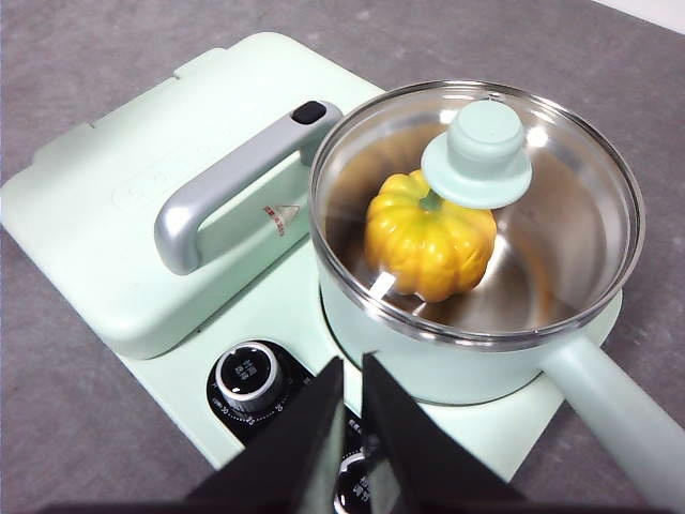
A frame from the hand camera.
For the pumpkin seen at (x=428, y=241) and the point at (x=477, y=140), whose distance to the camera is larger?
The pumpkin seen at (x=428, y=241) is the farther one.

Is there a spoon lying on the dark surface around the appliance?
No, there isn't.

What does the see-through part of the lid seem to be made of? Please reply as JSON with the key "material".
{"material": "glass"}

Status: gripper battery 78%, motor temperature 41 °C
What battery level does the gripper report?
The gripper reports a battery level of 78%.

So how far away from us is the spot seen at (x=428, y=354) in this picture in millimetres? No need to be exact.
212 mm or so.

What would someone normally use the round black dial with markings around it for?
It is normally turned to adjust a setting on the appliance.

